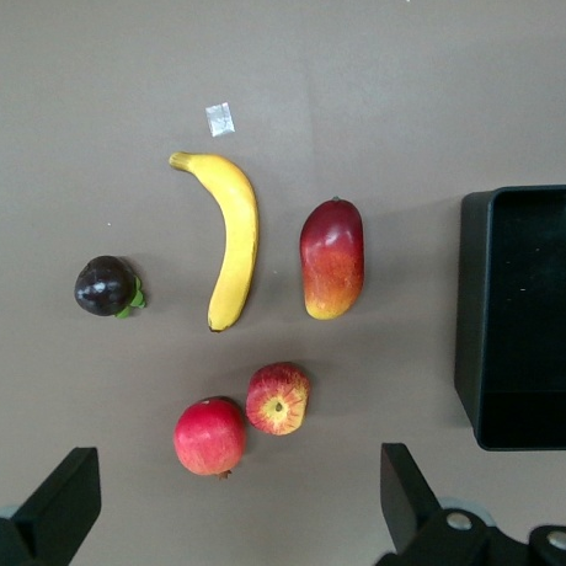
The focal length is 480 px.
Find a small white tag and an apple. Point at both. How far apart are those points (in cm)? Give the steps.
Small white tag: pixel (220, 121), depth ~ 48.5 cm
Apple: pixel (278, 398), depth ~ 47.6 cm
Difference across the image ~ 28.6 cm
Depth difference = 48.5 - 47.6 = 0.9 cm
Straight-line distance = sqrt(difference across the image**2 + depth difference**2) = sqrt(28.6**2 + 0.9**2) = 28.6 cm
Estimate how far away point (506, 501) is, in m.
0.552
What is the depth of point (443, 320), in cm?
51.4
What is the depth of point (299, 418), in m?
0.477
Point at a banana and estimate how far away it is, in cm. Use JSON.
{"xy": [233, 239], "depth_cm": 47.4}
